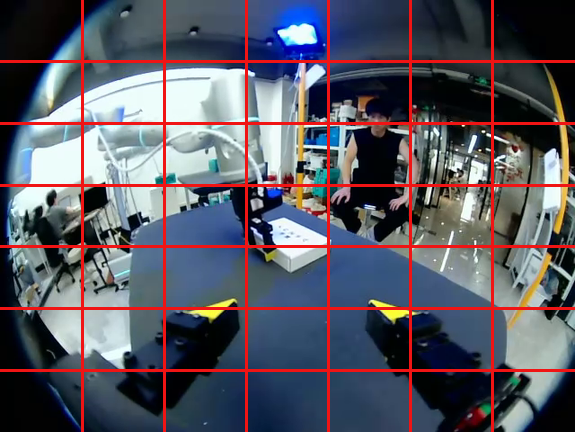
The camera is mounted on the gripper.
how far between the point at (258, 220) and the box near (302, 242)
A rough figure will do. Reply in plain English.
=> About 14 cm apart.
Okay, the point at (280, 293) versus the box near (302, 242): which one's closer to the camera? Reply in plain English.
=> The nearer one is the point at (280, 293).
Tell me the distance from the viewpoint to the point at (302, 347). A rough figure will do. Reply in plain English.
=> The point at (302, 347) sits about 26 cm away.
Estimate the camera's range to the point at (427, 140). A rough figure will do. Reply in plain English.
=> Around 184 cm.
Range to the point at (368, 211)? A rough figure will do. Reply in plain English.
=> Around 168 cm.
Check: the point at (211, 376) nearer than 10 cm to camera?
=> No
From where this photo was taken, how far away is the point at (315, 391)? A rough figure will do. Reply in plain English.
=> Somewhere near 19 cm.
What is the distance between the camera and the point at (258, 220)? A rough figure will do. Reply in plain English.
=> The point at (258, 220) sits about 40 cm away.
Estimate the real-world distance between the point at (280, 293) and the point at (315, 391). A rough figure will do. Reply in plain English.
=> Around 21 cm.
